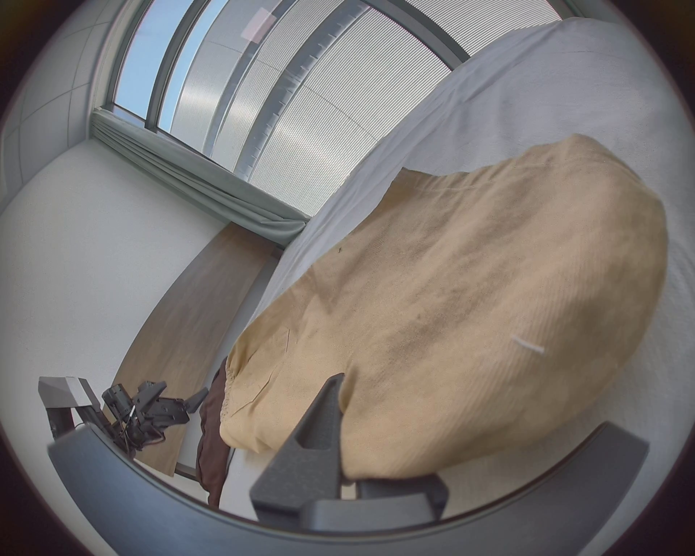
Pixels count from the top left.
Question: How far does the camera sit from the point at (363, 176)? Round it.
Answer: About 54 centimetres from the camera.

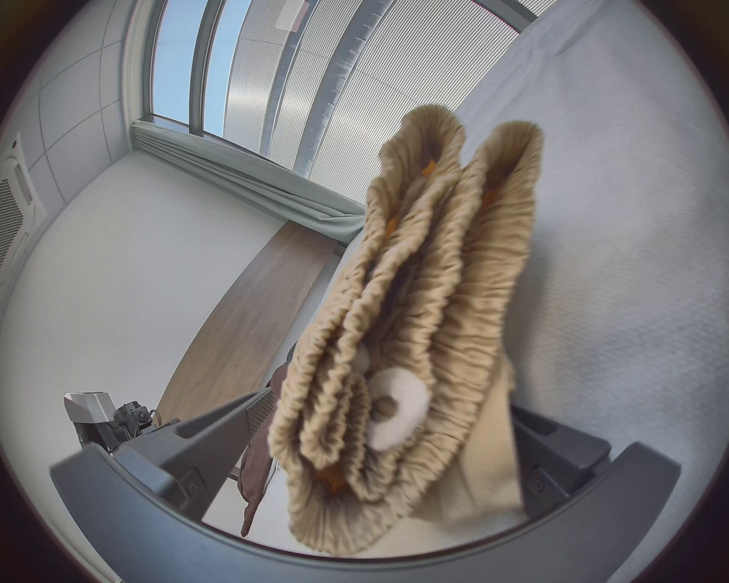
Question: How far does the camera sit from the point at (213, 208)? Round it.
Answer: About 112 centimetres from the camera.

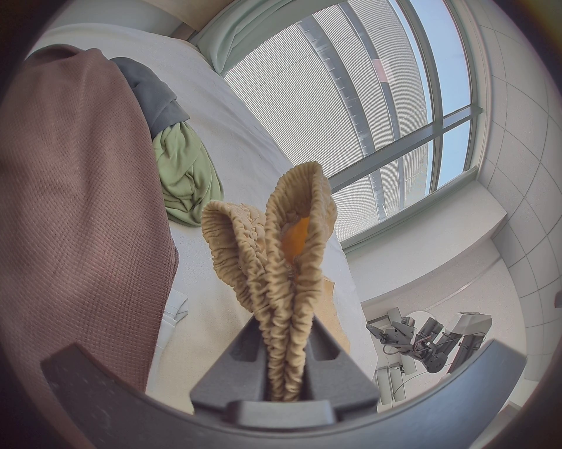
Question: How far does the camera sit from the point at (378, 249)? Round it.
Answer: About 188 centimetres from the camera.

